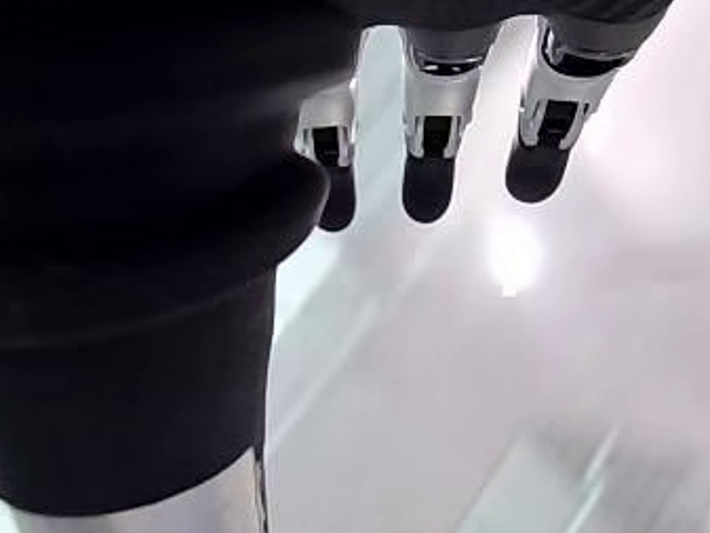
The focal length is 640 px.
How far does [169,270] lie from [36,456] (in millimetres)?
24

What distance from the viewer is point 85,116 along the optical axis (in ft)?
0.152

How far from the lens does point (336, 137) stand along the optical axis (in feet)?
0.528

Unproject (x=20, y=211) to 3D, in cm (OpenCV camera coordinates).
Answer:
(-2.7, -0.4, 5.1)

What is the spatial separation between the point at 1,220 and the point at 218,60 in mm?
22

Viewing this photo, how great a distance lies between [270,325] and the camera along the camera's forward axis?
7.0 cm

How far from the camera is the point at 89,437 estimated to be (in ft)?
0.196

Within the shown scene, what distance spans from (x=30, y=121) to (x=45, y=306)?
15 mm

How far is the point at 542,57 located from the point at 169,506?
0.123 metres

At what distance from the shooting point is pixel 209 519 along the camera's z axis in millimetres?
67

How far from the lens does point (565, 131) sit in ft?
0.531

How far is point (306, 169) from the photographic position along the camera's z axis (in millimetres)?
67

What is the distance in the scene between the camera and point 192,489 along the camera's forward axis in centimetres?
6.6

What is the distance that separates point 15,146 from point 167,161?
1.1cm

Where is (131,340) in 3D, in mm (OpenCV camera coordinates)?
(-20, 7, 57)

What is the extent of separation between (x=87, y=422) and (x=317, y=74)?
0.039 metres

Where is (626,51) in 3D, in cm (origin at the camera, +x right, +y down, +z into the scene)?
(4.7, -3.7, 11.8)

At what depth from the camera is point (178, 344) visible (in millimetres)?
60
